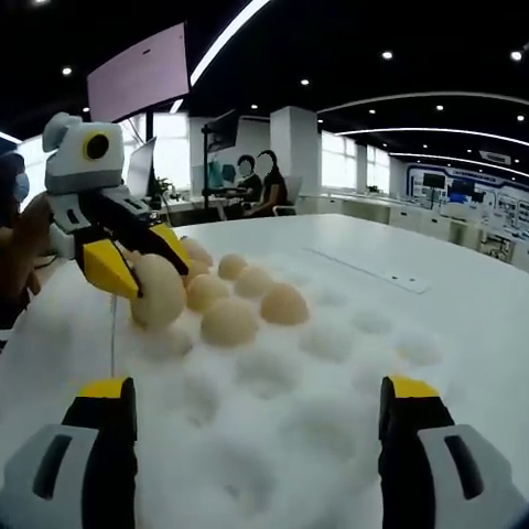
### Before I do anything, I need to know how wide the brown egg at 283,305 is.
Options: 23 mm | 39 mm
39 mm

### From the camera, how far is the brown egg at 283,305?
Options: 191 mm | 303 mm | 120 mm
191 mm

